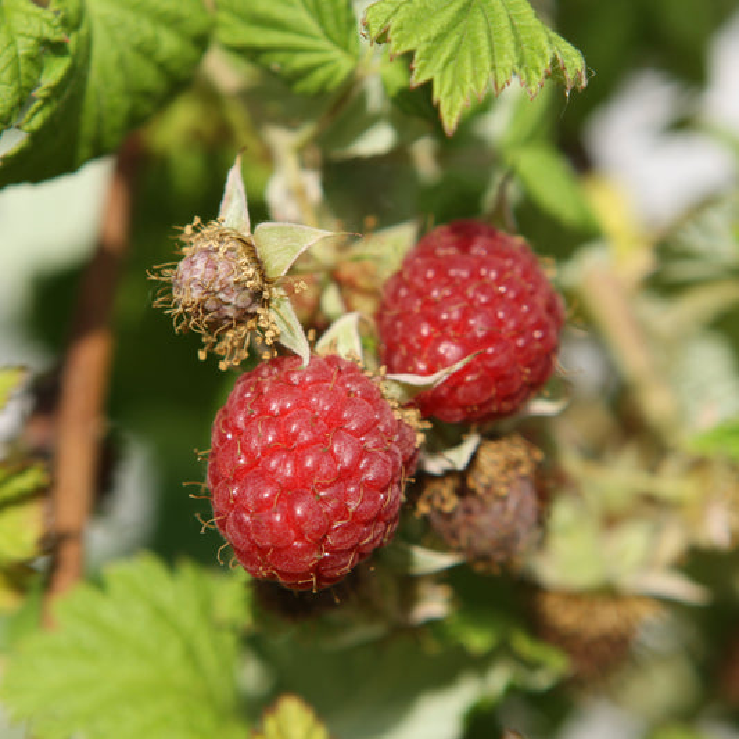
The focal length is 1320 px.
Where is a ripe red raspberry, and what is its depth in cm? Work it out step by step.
Location: (308, 469)
Endpoints: (294, 588), (319, 358)
Apparent span = √((319 - 294)² + (588 - 358)²) = 231 px
True span ≈ 1.8 cm
Distance = focal length · true span / apparent span = 1320 · 1.8 / 231 = 10.3 cm
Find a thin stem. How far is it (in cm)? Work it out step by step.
Location: (86, 386)
Endpoints: (53, 623), (132, 140)
Apparent span = √((132 - 53)² + (623 - 140)²) = 489 px
True span ≈ 5.4 cm
Distance = focal length · true span / apparent span = 1320 · 5.4 / 489 = 14.6 cm
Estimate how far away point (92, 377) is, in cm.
14.7
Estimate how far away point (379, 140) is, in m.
0.134
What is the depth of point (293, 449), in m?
0.104
